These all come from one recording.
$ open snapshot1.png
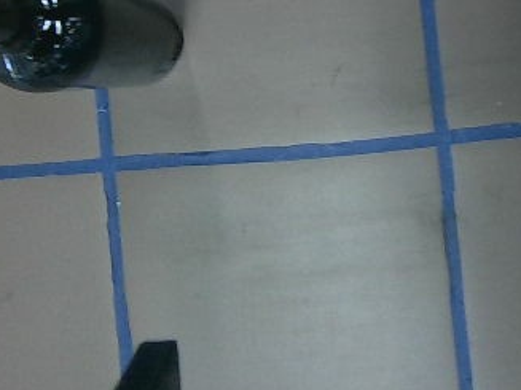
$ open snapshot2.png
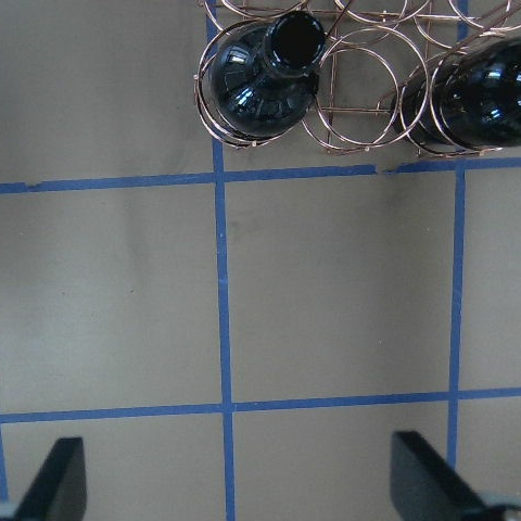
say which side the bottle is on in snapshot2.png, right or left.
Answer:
right
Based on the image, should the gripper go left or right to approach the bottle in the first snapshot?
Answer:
left
